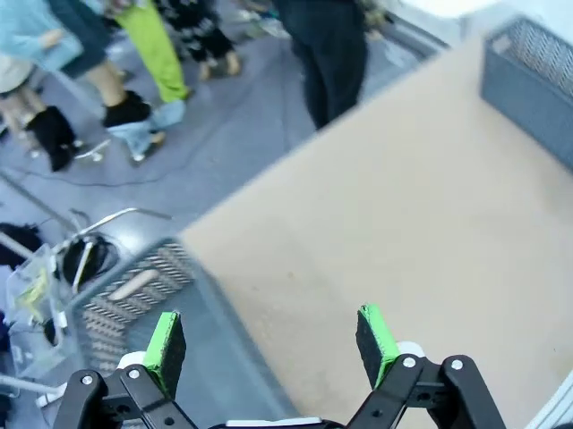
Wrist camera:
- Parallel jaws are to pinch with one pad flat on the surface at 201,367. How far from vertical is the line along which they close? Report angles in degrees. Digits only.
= 1
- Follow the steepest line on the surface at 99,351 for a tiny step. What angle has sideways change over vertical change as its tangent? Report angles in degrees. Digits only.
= 2
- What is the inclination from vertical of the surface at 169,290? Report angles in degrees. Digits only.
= 6
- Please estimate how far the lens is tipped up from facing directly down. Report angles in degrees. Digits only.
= 31
